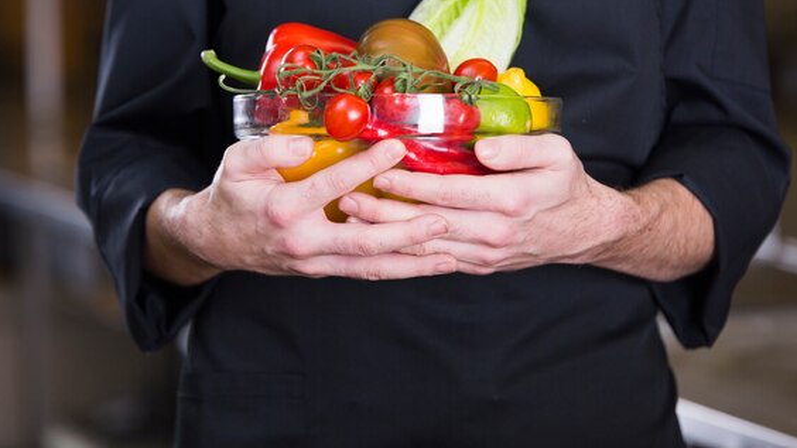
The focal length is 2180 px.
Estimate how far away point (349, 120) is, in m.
1.50
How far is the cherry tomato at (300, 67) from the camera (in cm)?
156.5
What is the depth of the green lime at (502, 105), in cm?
152.9
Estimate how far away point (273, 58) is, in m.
1.62
